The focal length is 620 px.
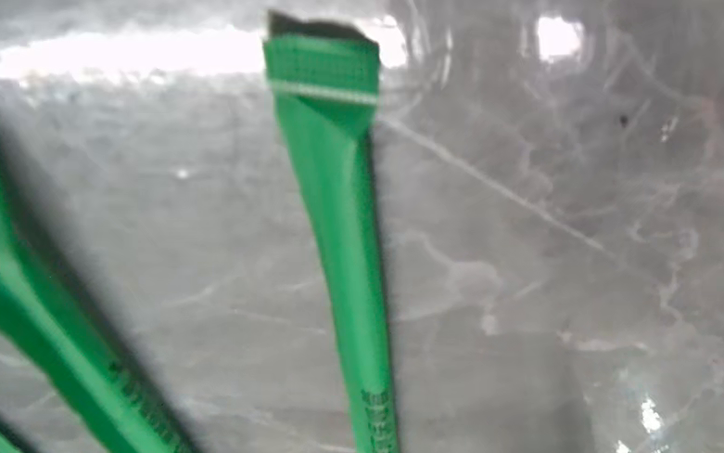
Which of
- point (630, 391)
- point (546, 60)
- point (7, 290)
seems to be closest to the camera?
point (546, 60)

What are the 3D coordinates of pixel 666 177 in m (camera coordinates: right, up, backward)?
(0.052, 0.008, -0.097)

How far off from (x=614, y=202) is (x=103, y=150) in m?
0.08

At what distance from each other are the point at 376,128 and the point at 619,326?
75mm

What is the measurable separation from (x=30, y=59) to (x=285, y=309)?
5.8 cm

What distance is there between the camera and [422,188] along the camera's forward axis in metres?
0.10

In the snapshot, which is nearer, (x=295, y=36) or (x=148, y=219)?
(x=295, y=36)

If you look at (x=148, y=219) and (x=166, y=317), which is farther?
(x=166, y=317)

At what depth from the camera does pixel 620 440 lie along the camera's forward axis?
17.8 cm

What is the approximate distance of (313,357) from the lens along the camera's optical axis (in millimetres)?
141

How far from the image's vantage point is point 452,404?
157mm

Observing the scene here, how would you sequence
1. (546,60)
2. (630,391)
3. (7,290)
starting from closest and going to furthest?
(546,60) < (7,290) < (630,391)

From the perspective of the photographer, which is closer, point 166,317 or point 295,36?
point 295,36

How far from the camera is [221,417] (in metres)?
0.16

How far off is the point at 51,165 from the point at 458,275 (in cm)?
6.5

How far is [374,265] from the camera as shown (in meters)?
0.11

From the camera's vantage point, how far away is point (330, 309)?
5.02 inches

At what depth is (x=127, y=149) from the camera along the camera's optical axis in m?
0.10

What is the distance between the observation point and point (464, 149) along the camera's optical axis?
0.10 meters

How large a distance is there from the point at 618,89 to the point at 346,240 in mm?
48

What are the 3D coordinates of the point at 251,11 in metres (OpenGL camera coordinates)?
(-0.012, 0.024, -0.080)

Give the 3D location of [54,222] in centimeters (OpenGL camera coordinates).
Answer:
(-4.4, 0.1, -11.0)
